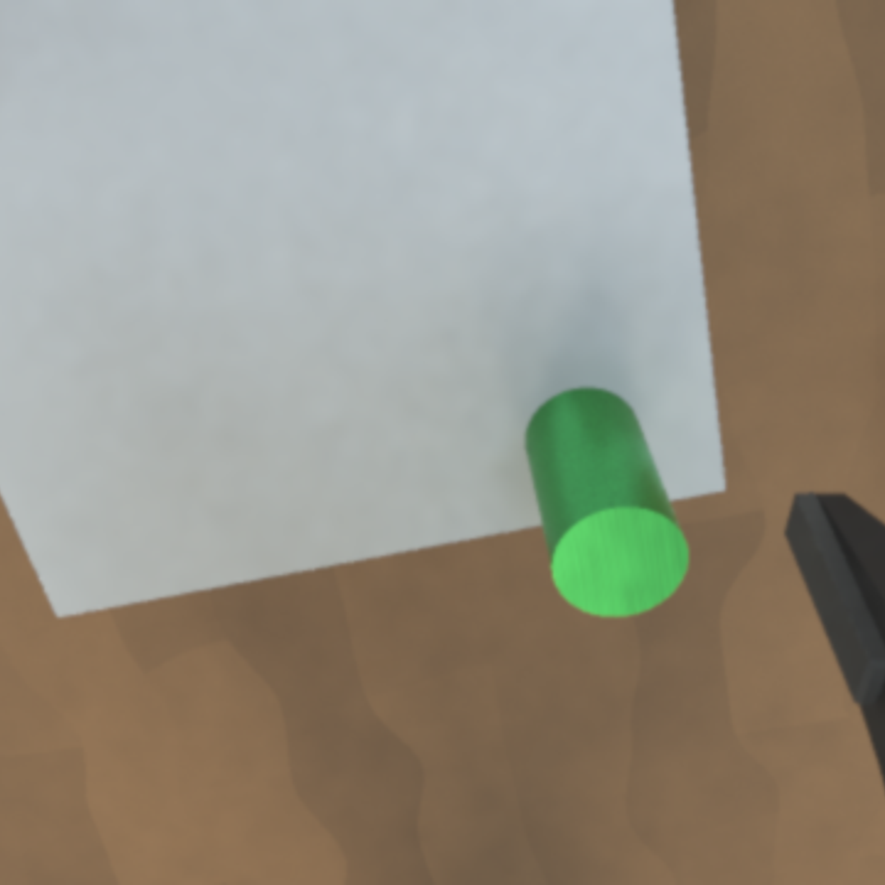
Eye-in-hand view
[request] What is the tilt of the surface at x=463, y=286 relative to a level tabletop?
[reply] 0 degrees
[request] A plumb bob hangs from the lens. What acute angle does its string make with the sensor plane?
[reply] 59 degrees
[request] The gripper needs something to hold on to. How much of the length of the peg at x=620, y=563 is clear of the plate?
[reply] 1.8 in
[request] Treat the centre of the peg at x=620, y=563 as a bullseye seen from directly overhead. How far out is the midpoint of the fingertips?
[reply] 3.0 in
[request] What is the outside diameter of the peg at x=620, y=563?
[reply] 1.0 in
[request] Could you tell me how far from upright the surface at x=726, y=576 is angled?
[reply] 90 degrees
